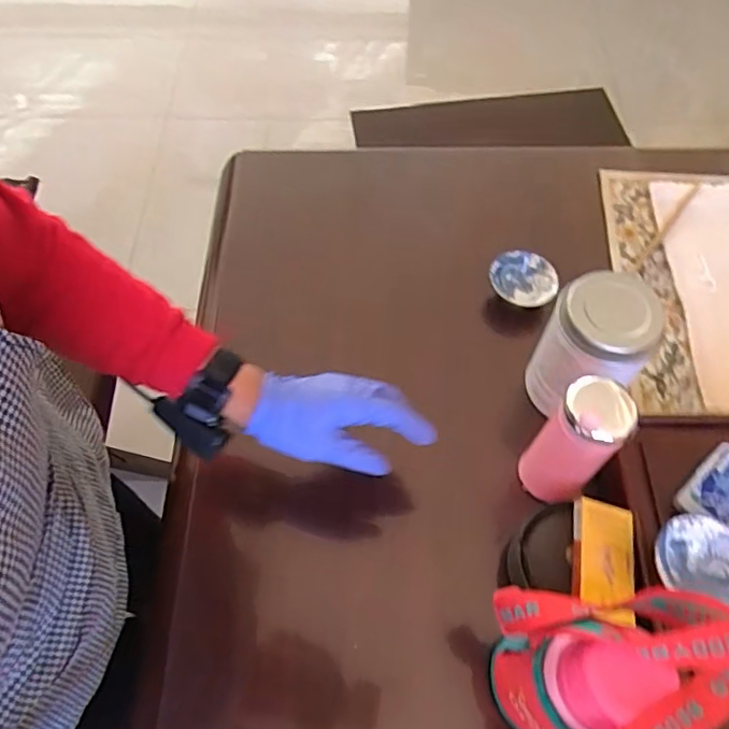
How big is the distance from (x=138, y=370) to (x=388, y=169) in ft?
1.788

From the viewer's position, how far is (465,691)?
105.0cm

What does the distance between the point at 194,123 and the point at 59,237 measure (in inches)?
70.69

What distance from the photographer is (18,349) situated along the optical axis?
1.002ft

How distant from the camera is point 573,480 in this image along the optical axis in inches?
23.11

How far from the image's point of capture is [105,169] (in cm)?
214.6

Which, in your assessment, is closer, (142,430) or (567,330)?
(567,330)

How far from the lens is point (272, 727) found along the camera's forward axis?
1.010 metres

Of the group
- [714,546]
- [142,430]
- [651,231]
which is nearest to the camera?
[714,546]

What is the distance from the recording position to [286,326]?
3.065ft

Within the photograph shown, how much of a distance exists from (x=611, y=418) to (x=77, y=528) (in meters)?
0.428

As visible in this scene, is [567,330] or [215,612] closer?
[567,330]

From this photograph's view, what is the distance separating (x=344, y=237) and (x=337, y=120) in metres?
1.303

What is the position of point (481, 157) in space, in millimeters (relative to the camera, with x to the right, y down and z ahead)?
(169, -300, 880)

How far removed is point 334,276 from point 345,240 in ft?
0.189

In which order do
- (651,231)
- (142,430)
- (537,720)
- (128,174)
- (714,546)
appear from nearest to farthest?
(537,720)
(714,546)
(651,231)
(142,430)
(128,174)

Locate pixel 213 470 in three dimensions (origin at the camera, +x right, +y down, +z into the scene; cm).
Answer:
(-19.0, 13.4, 76.5)

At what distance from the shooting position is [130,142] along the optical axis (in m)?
2.116

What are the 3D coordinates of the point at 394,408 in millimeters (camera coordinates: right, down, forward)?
(25, 37, 517)

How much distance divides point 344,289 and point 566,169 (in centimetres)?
36.5

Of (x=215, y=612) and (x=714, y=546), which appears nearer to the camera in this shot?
(x=714, y=546)

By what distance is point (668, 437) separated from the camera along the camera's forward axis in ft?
2.025

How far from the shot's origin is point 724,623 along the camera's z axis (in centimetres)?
36.0
